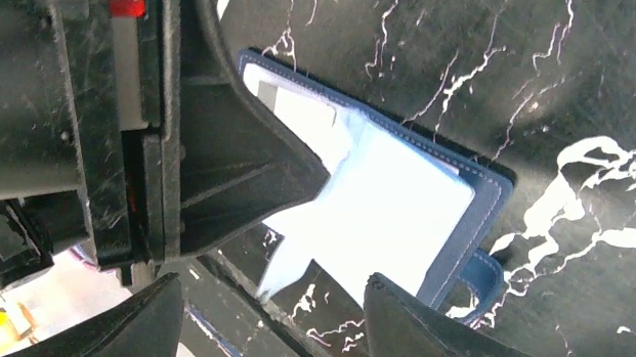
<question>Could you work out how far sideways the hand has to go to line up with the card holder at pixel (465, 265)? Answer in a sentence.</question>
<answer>Centering the tool tip on the card holder calls for a sideways translation of 9.2 cm to the right.</answer>
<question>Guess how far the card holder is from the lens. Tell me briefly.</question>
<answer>The depth of the card holder is 21.0 cm.</answer>
